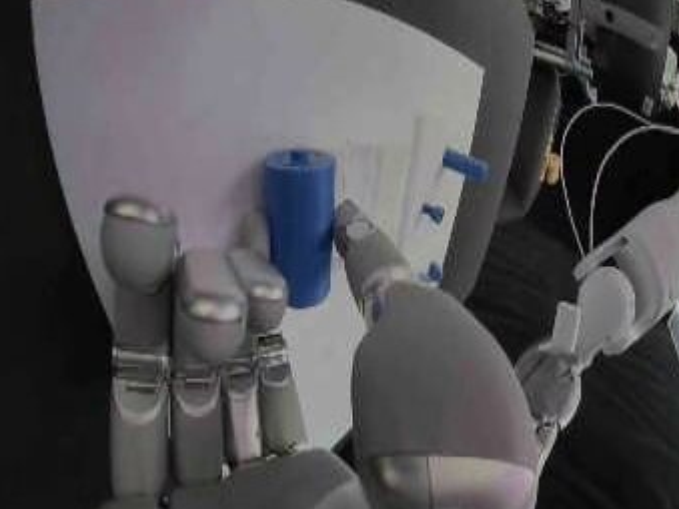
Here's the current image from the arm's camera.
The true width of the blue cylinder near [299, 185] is 3 cm.
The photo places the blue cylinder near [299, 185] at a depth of 10 cm.
